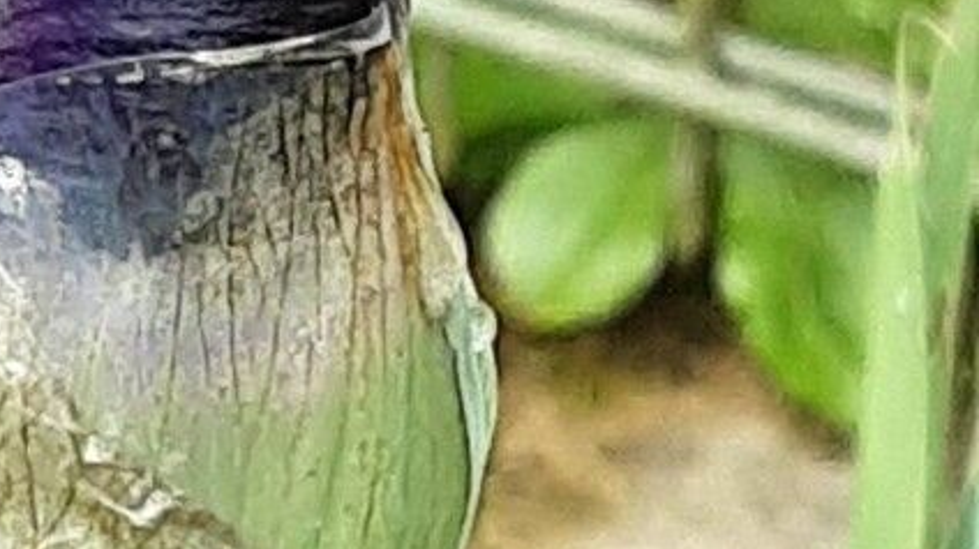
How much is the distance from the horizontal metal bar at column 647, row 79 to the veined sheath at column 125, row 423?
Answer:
Straight-line distance, the horizontal metal bar at column 647, row 79 to the veined sheath at column 125, row 423: 0.195m.
